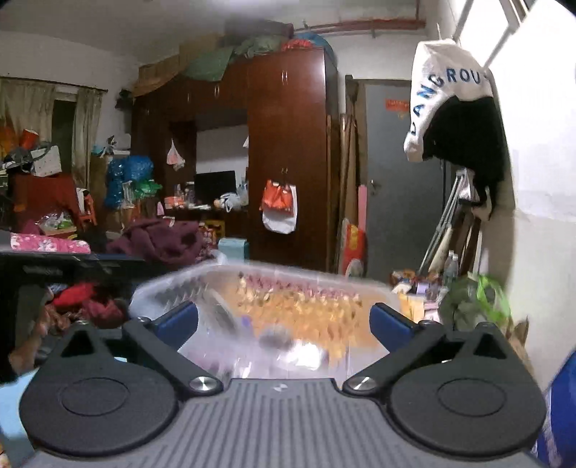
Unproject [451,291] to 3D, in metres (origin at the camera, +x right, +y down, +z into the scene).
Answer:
(0.488, 0.166, 0.684)

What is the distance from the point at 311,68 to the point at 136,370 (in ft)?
8.623

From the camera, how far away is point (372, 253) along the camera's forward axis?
8.346 ft

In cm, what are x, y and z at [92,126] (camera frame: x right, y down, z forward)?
(-270.1, -152.2, 279.0)

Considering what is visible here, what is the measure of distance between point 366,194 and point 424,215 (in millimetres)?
601

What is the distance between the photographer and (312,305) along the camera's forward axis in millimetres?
354

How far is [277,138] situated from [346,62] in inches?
50.11

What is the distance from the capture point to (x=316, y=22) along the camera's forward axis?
2398 millimetres

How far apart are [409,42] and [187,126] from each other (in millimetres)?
2812

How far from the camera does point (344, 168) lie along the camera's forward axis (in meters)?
2.533

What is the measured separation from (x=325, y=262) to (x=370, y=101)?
1614mm

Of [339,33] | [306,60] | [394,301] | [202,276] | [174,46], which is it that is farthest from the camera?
[174,46]

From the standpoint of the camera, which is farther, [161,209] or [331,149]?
[161,209]

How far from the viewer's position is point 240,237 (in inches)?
106.61

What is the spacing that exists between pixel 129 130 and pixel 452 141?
154.43 inches

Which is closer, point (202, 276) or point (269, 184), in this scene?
point (202, 276)

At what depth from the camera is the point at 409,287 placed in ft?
4.520

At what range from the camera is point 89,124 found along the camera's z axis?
8.985ft

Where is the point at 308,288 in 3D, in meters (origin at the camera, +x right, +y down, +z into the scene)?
(0.027, 0.074, 0.363)

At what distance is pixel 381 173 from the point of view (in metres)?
2.408

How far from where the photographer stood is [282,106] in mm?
2313

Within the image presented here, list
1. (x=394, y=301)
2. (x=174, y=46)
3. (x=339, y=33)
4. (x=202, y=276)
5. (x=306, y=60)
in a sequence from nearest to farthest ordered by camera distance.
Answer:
(x=394, y=301) < (x=202, y=276) < (x=306, y=60) < (x=339, y=33) < (x=174, y=46)
